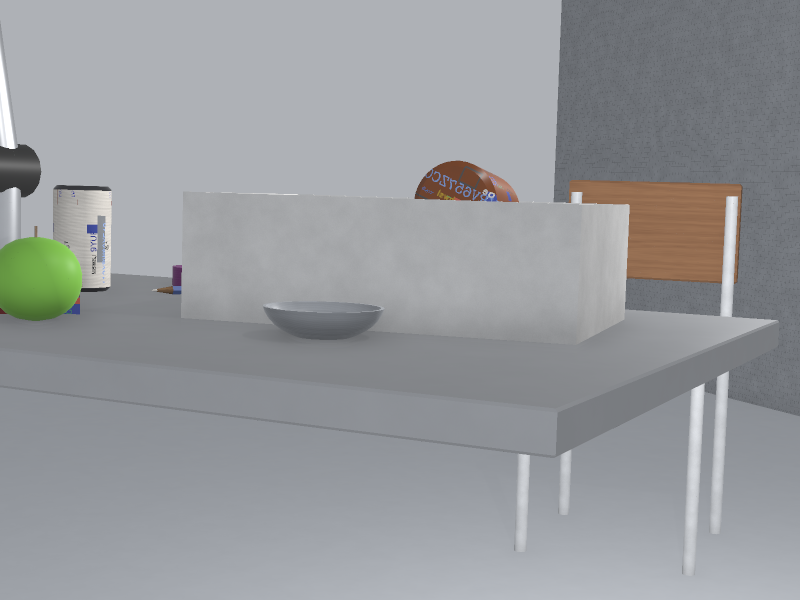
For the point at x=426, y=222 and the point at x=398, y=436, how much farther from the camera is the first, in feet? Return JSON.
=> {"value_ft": 1.0}
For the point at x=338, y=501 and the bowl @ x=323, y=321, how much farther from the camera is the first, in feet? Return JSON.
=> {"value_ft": 7.4}
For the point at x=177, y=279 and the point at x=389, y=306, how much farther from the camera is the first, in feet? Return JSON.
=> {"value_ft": 1.5}
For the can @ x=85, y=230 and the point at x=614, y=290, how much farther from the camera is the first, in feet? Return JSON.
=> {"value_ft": 0.6}
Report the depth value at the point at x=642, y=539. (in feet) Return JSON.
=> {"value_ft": 9.9}
